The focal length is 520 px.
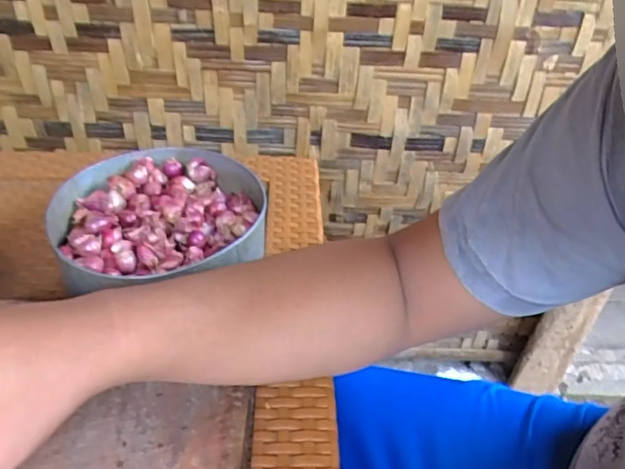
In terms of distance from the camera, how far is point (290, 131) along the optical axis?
0.797 metres

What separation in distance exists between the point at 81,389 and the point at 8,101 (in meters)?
0.671

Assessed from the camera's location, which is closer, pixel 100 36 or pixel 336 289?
pixel 336 289

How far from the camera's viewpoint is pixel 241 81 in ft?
2.437

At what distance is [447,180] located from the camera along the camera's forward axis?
0.845m

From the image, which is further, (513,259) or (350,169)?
(350,169)

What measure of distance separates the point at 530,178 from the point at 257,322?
197mm

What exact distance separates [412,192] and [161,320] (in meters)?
0.628

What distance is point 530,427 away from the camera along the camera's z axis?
0.492 meters

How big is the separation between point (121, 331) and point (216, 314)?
0.058 metres

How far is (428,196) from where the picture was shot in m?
0.868

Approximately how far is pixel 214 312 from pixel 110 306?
0.060m

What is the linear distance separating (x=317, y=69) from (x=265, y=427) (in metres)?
0.514

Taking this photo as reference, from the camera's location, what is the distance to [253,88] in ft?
2.454

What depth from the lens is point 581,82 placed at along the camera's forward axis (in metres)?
0.311

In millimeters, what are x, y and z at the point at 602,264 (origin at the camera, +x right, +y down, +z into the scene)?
(180, 18, 324)

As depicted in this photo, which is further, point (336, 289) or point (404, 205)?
point (404, 205)

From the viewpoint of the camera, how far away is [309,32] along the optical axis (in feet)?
2.284

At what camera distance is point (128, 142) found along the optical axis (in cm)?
81.0

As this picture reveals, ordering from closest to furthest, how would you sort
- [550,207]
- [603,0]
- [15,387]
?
[15,387], [550,207], [603,0]

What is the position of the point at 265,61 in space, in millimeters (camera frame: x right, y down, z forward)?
(-65, -244, 723)

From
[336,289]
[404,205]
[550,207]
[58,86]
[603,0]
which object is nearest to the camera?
[550,207]

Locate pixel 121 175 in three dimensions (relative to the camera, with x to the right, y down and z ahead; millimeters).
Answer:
(-193, -60, 527)
